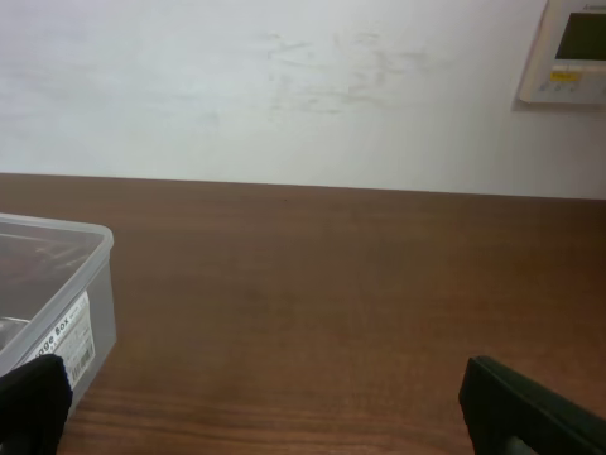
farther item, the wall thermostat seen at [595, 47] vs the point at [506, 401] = the wall thermostat seen at [595, 47]
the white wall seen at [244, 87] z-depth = 55.9 cm
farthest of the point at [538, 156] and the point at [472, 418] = the point at [538, 156]
